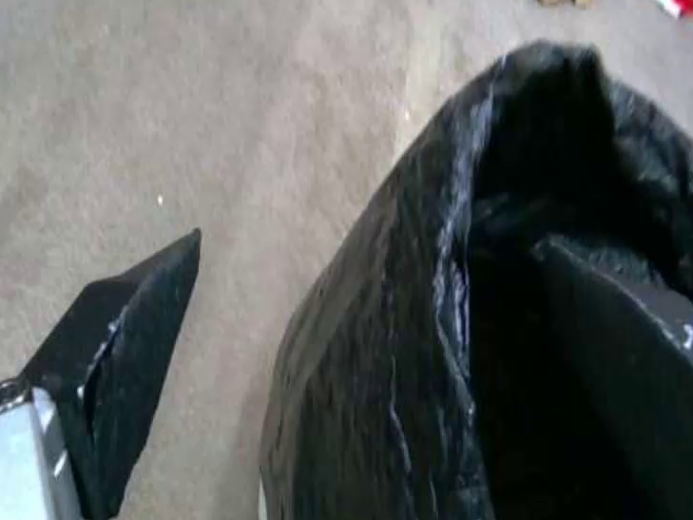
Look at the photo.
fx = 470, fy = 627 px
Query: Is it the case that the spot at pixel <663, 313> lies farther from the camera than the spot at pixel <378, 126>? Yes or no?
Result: no
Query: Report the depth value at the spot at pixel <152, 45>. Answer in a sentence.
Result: The spot at pixel <152, 45> sits about 454 millimeters away.
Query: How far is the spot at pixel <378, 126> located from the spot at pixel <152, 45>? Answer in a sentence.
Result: I get 249 millimeters.
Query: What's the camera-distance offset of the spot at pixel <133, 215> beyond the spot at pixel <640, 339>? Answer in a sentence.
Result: The spot at pixel <133, 215> is farther by 310 millimeters.
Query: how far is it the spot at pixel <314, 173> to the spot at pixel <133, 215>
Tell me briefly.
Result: Estimated: 177 millimeters.
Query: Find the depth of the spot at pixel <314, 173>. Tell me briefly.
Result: Approximately 480 millimeters.
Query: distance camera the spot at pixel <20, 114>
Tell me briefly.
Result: Approximately 383 millimeters.
